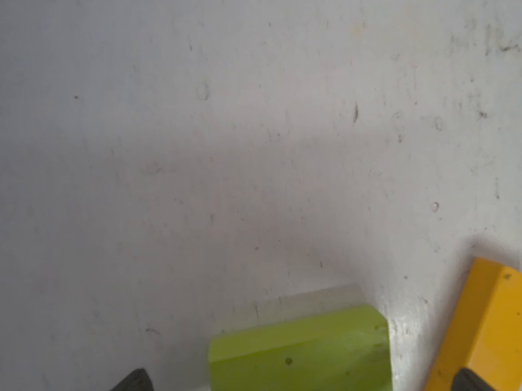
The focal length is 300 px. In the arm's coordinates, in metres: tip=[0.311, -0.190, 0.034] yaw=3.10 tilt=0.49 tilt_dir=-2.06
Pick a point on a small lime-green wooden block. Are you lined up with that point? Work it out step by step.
Small lime-green wooden block: at (297, 366)
Where the gripper would land: (284, 371)
Offset right in the image ≈ 0.004 m
Offset up in the image ≈ 0.001 m
Image right, in the arm's axes = (cos(yaw), sin(yaw)) = (cos(3.10), sin(3.10)) = (-0.999, 0.042)
Image up, in the arm's axes = (-sin(yaw), cos(yaw)) = (-0.042, -0.999)
Move = offset right × image right + offset up × image up = 0.004 × (-0.999, 0.042) + 0.001 × (-0.042, -0.999) = (-0.004, -0.001) m
Target = tip + move = (0.311, -0.190) + (-0.004, -0.001) = (0.307, -0.191) m
Distance to move = √((-0.004)² + (-0.001)²) = 0.004 m
Lined up (within 0.02 m)? 0.004 < 0.02, so yes
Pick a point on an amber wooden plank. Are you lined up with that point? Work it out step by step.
Amber wooden plank: at (495, 337)
Where the gripper would land: (284, 371)
Offset right in the image ≈ 0.082 m
Offset up in the image ≈ 0.001 m
Image right, in the arm's axes = (cos(yaw), sin(yaw)) = (cos(3.10), sin(3.10)) = (-0.999, 0.042)
Image up, in the arm's axes = (-sin(yaw), cos(yaw)) = (-0.042, -0.999)
Move = offset right × image right + offset up × image up = 0.082 × (-0.999, 0.042) + 0.001 × (-0.042, -0.999) = (-0.082, 0.002) m
Target = tip + move = (0.311, -0.190) + (-0.082, 0.002) = (0.229, -0.188) m
Distance to move = √((-0.082)² + 0.002²) = 0.082 m
Lined up (within 0.02 m)? 0.082 ≥ 0.02, so no
